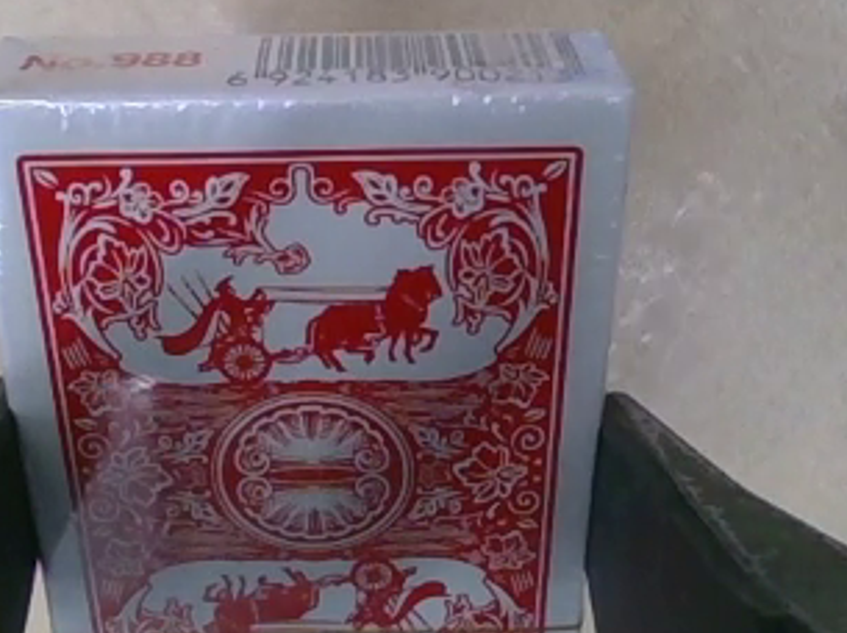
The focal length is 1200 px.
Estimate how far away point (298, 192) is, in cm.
11.4
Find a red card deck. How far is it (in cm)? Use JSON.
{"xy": [301, 212], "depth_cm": 11.6}
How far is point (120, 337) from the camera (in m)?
0.123
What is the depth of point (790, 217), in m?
0.185
